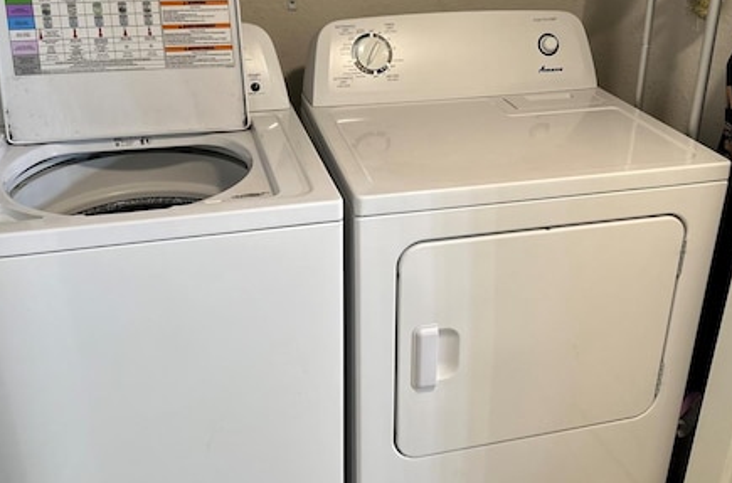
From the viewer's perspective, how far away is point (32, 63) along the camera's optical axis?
1690 millimetres

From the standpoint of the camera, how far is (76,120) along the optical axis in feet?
5.63

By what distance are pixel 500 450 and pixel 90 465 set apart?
834 millimetres

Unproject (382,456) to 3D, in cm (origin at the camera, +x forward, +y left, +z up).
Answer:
(165, -4, -45)

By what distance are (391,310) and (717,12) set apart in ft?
3.10

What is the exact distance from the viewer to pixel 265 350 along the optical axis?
57.7 inches

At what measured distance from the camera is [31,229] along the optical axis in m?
1.29

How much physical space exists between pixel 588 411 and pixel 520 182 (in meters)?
0.60

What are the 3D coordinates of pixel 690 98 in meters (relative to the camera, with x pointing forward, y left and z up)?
(1.86, -0.78, 0.34)

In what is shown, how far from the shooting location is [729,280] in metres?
1.76

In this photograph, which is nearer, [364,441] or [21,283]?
[21,283]

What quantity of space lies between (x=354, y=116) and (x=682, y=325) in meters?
0.86

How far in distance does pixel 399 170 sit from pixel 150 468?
2.41ft

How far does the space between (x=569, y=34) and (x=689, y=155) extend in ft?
1.95

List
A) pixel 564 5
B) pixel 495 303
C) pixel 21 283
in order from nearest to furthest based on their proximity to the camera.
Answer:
1. pixel 21 283
2. pixel 495 303
3. pixel 564 5

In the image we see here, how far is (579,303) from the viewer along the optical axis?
5.22 ft

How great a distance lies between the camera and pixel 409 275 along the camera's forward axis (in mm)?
1470

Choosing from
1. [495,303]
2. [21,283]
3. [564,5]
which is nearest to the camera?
[21,283]

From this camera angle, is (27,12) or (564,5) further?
(564,5)

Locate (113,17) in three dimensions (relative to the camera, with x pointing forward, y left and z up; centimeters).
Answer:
(170, 53, 47)

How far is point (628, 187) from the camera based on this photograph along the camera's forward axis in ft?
4.90

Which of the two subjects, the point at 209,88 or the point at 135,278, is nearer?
the point at 135,278

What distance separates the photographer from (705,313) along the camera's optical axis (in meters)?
1.84
